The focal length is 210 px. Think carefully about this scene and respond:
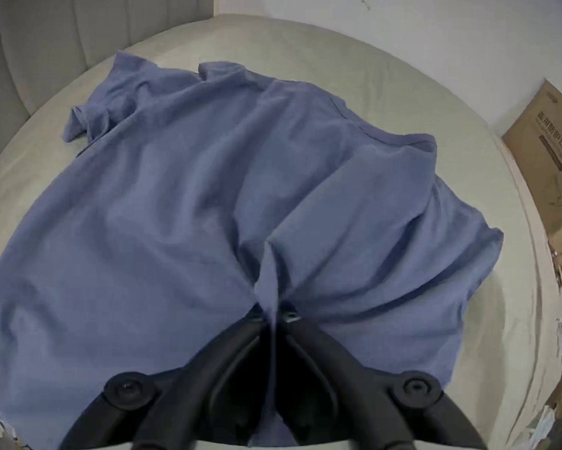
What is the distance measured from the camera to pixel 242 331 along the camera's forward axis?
80 millimetres

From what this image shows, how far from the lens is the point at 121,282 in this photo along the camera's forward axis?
99mm

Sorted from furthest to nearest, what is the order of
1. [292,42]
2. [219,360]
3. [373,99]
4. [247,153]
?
[292,42], [373,99], [247,153], [219,360]

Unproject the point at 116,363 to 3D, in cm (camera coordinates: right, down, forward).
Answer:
(-9.6, 8.3, 7.8)

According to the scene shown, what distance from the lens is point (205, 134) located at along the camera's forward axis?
0.150 m

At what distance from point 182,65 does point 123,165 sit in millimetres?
220

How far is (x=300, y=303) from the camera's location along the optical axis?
4.73 inches

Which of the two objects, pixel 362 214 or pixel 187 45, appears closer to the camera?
pixel 362 214

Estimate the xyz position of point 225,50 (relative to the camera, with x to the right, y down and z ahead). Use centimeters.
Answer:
(-9.4, -30.8, 27.2)

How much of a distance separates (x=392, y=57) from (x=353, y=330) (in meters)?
0.903

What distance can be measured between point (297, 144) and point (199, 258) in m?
0.116

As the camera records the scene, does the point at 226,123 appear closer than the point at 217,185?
No

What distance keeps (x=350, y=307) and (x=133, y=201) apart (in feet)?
0.533

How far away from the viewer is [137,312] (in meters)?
0.094

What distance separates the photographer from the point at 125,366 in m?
0.080

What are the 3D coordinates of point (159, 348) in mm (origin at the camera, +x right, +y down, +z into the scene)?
(-66, 70, 89)

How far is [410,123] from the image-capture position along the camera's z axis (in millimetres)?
253

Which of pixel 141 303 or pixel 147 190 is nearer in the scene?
pixel 141 303

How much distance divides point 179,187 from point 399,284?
16.7cm

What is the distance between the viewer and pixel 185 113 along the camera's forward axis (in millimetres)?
152

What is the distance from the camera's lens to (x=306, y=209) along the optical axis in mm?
121

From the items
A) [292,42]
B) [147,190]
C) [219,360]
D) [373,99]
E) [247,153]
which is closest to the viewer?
[219,360]

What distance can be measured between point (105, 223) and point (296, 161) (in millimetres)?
149
